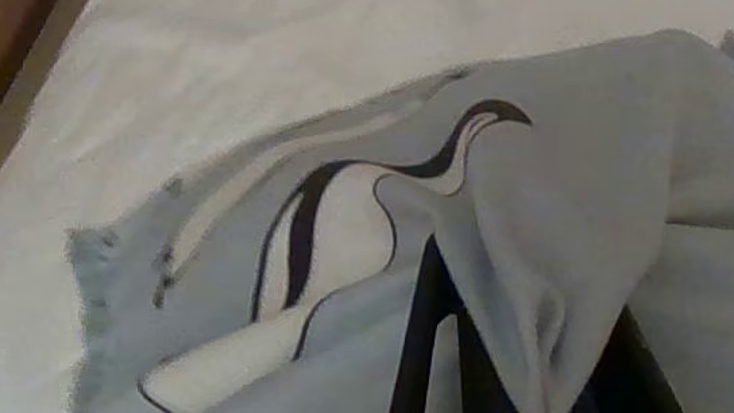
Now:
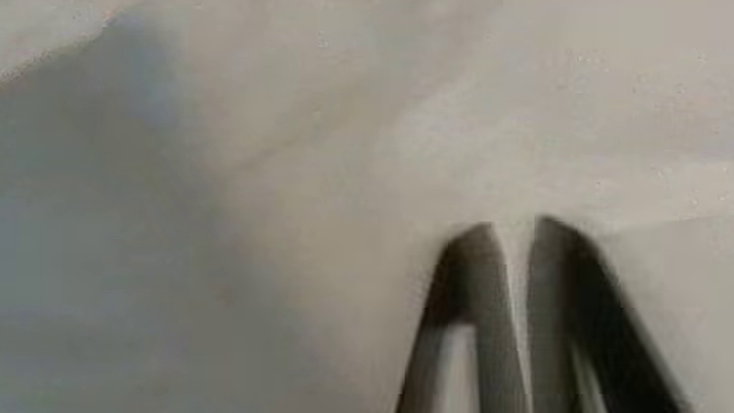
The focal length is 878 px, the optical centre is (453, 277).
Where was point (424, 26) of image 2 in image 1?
[483, 5]
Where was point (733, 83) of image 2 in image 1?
out of view
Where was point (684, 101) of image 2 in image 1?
[699, 17]
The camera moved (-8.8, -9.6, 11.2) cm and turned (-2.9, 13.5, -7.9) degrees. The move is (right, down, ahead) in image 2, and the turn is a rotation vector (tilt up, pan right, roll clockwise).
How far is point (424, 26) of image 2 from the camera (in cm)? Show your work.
Match in image 1: (483, 5)
Lens distortion: small
Without the rotation = (483, 5) rotated by (2.9, -13.5, 7.9) degrees = (315, -57)
Parallax in x = 315 - 424 = -109 px
Pixels from centre = 315 - 453 = -138 px
Depth = (focal length * move right - pixels from centre * move ahead) / parallax = (878 * (-8.8) - (-138) * 11.2) / (-109) = (-7726.4 - (-1545.6)) / (-109) = -6180.8 / (-109) = 56.7 cm
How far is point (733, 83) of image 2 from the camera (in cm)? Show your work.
Match in image 1: out of view, so can't triangulate
Depth: about 52.6 cm
